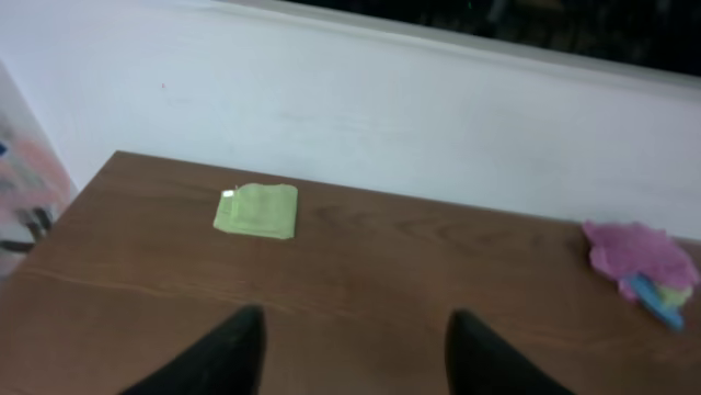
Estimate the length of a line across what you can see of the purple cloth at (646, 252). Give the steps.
Physical size ≈ 18.3 cm
Endpoints: (592, 265), (677, 246)
Size in the image = √((677 - 592)² + (265 - 246)²) = 87 px
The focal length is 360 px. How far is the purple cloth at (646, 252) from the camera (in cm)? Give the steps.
Distance from the camera = focal length · physical size / size in the image = 360 · 18.3 / 87 = 75.7 cm
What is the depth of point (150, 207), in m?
0.785
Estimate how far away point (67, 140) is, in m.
0.933
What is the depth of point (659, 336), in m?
0.733
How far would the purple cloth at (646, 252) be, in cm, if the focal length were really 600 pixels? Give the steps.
Distance from the camera = focal length · physical size / size in the image = 600 · 18.3 / 87 = 126.2 cm
